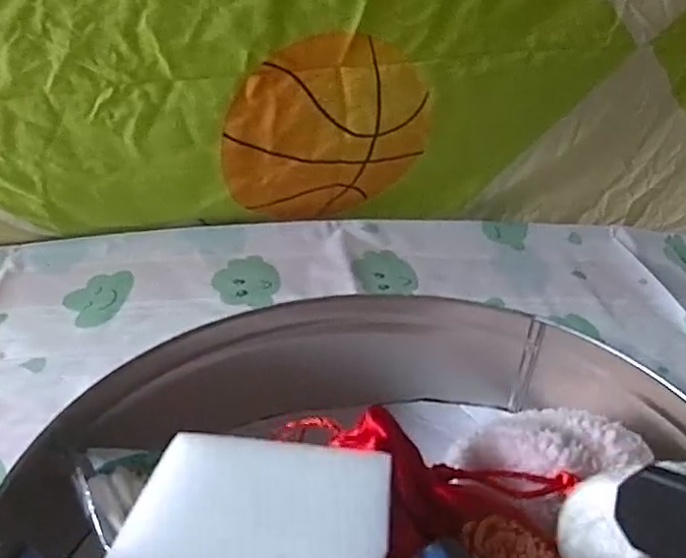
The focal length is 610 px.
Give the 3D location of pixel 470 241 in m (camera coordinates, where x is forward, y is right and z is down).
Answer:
(0.452, 0.097, -0.030)

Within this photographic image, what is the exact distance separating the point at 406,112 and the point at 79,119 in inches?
8.61

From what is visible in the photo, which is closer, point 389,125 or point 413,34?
point 413,34

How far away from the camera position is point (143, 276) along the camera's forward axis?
1.281ft

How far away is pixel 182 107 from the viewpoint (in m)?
0.372

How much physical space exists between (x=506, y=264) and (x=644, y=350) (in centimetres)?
12.1

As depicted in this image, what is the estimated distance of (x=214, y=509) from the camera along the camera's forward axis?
0.376 ft

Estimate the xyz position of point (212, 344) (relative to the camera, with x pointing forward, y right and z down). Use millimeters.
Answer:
(225, -50, 25)

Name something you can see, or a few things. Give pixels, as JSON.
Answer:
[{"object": "round metal tin", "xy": [619, 349]}]

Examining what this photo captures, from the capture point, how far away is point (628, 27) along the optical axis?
1.301 ft

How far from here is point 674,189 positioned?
1.650ft

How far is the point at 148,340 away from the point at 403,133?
0.740ft

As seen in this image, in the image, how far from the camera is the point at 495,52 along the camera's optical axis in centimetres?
39.3

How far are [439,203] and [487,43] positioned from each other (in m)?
0.136

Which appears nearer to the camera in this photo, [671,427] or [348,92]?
[671,427]

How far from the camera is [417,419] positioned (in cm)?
26.7

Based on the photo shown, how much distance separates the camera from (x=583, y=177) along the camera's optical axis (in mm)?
484

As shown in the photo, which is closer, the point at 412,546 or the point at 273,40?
the point at 412,546
